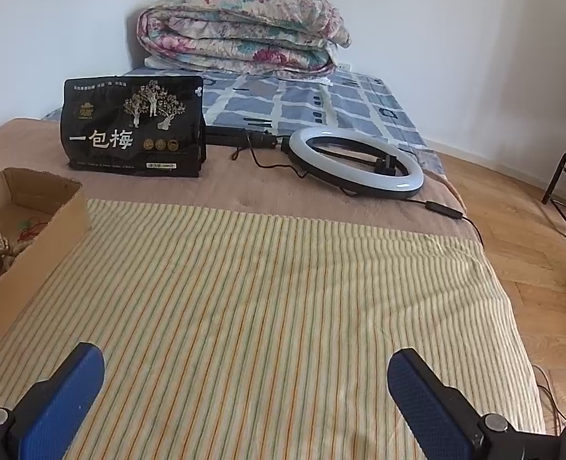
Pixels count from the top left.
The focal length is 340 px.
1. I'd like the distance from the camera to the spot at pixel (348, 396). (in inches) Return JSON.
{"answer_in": 10.5}
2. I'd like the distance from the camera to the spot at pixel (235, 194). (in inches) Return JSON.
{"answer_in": 19.0}
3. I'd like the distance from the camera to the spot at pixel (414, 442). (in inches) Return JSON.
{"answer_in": 9.2}
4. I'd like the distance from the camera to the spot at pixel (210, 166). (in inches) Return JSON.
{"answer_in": 21.1}
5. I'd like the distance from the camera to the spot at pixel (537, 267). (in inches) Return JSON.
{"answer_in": 41.1}
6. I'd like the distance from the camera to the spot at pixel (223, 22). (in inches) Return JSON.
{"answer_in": 40.2}
